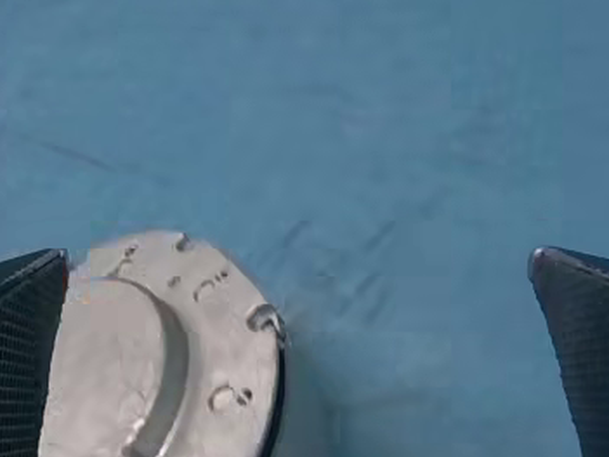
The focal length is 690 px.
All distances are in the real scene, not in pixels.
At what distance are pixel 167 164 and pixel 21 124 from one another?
119 mm

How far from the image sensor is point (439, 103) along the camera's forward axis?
0.273 m

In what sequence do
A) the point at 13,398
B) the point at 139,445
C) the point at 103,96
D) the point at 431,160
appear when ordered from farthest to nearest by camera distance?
1. the point at 103,96
2. the point at 431,160
3. the point at 139,445
4. the point at 13,398

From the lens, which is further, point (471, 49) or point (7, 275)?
point (471, 49)

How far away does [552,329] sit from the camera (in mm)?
103

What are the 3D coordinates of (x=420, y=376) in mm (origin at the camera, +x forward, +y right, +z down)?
(206, 33, 42)

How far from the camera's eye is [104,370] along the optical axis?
5.91 inches

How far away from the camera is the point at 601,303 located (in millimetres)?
89

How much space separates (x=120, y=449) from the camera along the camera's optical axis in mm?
137

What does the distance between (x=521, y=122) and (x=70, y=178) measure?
0.662 ft

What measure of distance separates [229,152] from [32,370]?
0.710 feet

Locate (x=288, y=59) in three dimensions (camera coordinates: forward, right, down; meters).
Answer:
(0.324, -0.008, -0.080)

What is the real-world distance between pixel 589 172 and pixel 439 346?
77mm

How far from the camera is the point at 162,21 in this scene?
0.385 m

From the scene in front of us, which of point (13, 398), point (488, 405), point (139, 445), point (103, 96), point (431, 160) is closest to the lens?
point (13, 398)

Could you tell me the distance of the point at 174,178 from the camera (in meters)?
0.296

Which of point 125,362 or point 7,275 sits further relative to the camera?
point 125,362

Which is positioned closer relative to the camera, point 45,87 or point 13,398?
point 13,398

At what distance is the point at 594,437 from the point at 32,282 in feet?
0.245

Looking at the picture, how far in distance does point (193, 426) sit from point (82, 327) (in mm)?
38

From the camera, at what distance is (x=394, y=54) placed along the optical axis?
0.301 m

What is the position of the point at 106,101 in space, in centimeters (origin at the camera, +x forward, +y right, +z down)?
(35.1, -10.5, -6.7)

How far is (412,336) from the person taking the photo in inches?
8.46
